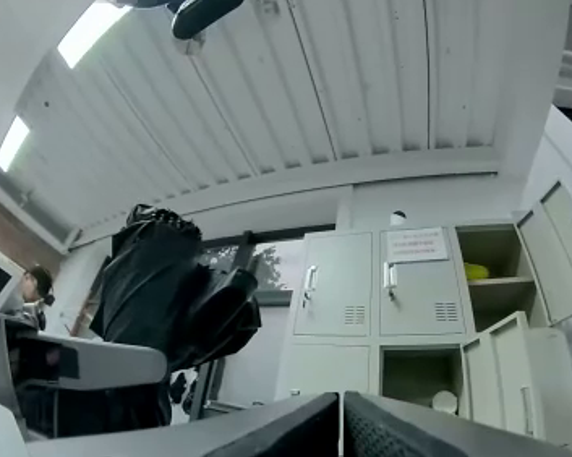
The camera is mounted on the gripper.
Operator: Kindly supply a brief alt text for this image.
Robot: Low-angle view of a room with pale lockers
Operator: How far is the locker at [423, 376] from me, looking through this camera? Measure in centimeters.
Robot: 79.7
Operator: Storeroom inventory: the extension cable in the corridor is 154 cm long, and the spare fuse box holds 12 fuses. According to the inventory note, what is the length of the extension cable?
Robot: The extension cable is 154 cm long.
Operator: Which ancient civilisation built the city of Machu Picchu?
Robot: The Inca civilisation
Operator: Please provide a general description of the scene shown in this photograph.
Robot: The photograph shows an indoor room viewed from a low angle, with a ribbed white ceiling and bright light panels at the upper left. Pale lockers stand on the right, some closed and some with their doors open. A large, dark, wrinkled form stands on the left in front of a window, and part of a person is visible at the left edge.
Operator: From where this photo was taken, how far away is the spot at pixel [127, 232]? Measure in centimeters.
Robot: 22.2
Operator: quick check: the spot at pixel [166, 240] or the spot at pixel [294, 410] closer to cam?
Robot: spot at pixel [294, 410]
